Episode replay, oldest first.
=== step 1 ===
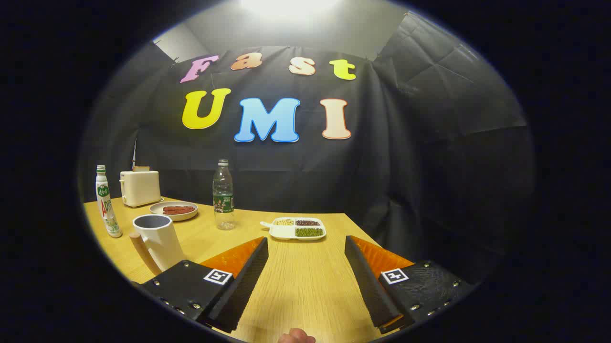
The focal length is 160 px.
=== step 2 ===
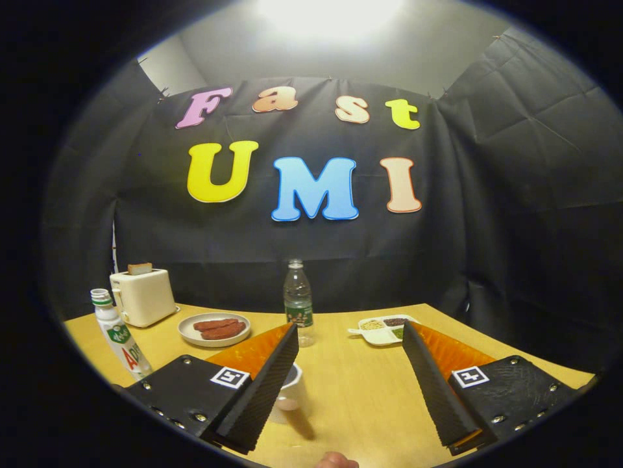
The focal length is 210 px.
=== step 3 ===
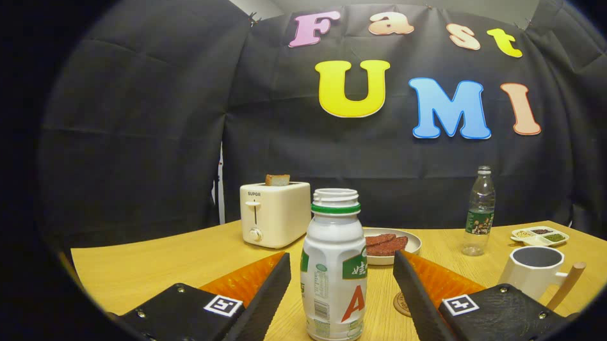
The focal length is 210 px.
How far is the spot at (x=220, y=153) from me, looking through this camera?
984 millimetres

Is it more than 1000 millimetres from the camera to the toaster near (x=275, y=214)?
no

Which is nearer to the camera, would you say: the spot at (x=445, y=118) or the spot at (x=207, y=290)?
the spot at (x=207, y=290)

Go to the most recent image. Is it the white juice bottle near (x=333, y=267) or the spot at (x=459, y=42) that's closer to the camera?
the white juice bottle near (x=333, y=267)

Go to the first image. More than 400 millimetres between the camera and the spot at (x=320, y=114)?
yes

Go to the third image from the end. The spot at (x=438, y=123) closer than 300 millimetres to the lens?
no

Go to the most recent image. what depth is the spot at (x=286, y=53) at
903 millimetres

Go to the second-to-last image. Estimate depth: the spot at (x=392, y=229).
841 millimetres

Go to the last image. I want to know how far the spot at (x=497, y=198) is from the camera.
560 millimetres

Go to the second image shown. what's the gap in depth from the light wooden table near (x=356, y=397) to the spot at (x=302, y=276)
222 millimetres

